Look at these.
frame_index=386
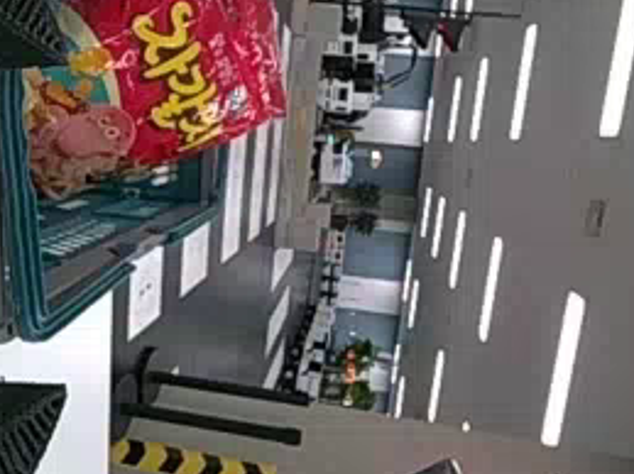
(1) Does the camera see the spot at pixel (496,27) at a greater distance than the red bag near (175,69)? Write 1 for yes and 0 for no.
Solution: 1
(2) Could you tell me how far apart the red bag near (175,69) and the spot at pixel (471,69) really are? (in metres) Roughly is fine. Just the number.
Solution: 9.9
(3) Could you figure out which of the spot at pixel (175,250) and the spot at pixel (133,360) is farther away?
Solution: spot at pixel (175,250)
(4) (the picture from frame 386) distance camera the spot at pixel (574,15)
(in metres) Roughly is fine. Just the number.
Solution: 4.9
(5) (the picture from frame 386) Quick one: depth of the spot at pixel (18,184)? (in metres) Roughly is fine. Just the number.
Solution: 0.2
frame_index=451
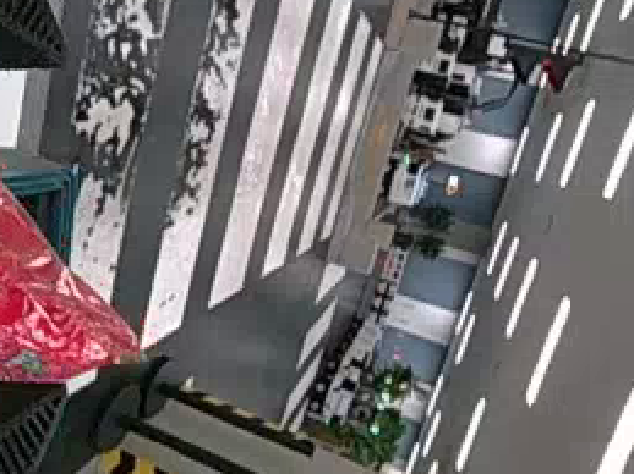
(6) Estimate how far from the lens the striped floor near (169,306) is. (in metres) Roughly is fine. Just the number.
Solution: 2.6
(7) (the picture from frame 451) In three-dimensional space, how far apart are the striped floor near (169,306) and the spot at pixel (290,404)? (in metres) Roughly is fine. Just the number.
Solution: 5.3
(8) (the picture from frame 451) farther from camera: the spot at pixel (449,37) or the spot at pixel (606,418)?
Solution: spot at pixel (449,37)
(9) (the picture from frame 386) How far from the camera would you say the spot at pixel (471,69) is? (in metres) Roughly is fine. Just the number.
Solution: 9.4
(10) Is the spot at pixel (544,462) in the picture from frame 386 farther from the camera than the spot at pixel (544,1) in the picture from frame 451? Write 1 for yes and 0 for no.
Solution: 0
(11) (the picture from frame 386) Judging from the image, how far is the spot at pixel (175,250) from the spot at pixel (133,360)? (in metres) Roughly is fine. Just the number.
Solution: 0.7
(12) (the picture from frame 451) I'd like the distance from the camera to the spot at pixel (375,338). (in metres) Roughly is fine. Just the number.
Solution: 12.8
